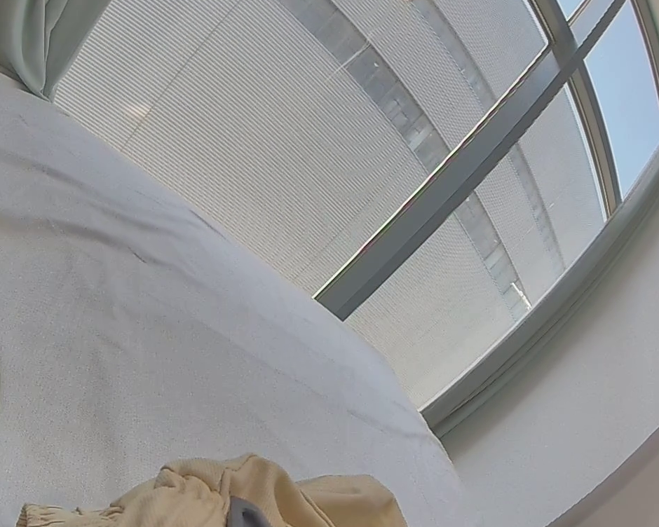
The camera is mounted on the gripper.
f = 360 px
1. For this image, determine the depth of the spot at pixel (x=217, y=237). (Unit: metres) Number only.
0.980
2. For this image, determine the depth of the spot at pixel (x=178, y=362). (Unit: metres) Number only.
0.356
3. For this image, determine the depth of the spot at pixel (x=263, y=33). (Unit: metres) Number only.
1.076
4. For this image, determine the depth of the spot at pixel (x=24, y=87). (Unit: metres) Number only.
0.675
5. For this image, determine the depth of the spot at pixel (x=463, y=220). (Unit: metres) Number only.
1.620
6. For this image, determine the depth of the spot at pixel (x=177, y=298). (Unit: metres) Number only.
0.471
